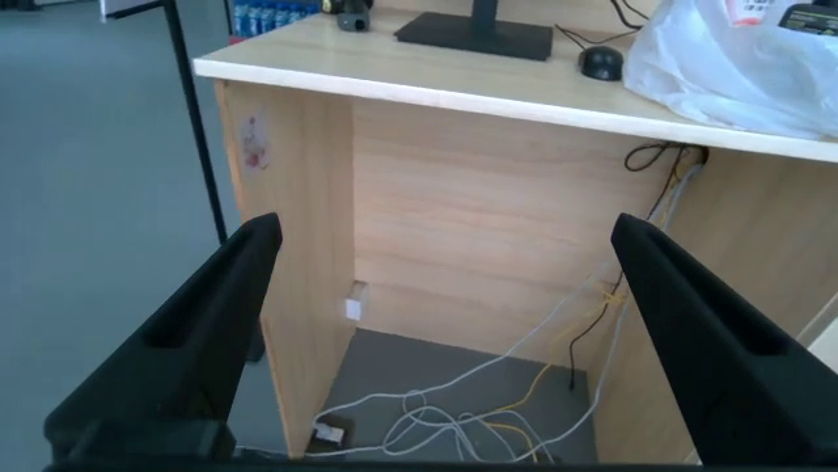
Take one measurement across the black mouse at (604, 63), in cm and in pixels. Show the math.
Actual size ~ 5.1 cm
Opposite edges: (579, 63), (622, 63)
Size in pixels = 622 - 579 = 43 px
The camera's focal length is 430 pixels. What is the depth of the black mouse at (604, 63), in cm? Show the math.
Distance from the camera = focal length * actual size / size in pixels = 430 * 5.1 / 43 = 51.0 cm
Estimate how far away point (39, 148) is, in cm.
217.2
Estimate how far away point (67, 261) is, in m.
1.673
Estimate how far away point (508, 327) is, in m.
1.228
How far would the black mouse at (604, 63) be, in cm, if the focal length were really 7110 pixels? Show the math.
Distance from the camera = focal length * actual size / size in pixels = 7110 * 5.1 / 43 = 843.3 cm
